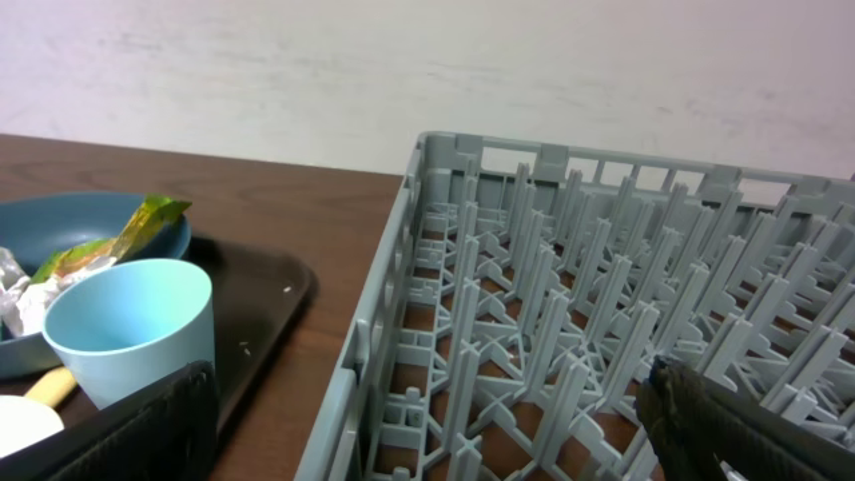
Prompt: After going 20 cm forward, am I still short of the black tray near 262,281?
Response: Yes.

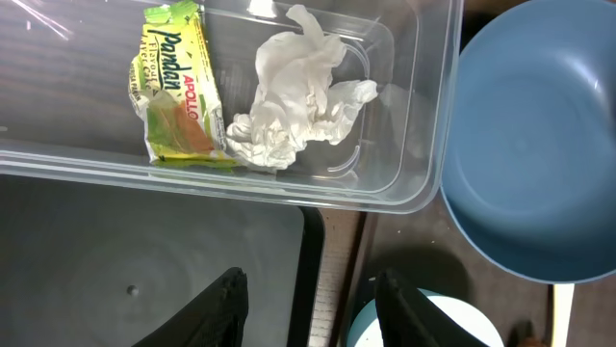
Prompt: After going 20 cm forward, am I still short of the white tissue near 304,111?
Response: No.

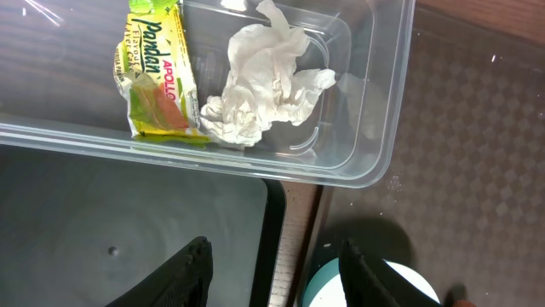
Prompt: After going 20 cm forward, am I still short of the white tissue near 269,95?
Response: No.

